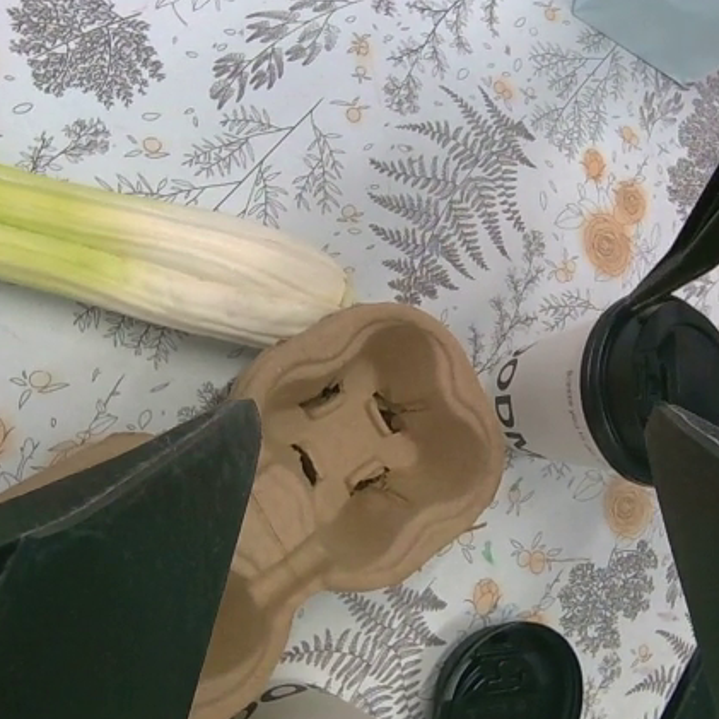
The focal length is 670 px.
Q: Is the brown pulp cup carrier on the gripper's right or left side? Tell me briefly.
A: Left.
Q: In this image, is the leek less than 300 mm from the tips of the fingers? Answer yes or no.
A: yes
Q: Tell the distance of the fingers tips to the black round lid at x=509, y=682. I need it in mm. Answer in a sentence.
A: The gap is 266 mm.
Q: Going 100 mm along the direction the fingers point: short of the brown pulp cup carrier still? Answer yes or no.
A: no
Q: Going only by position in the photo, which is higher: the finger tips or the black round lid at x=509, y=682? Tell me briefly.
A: In the photo, the finger tips appear higher than the black round lid at x=509, y=682.
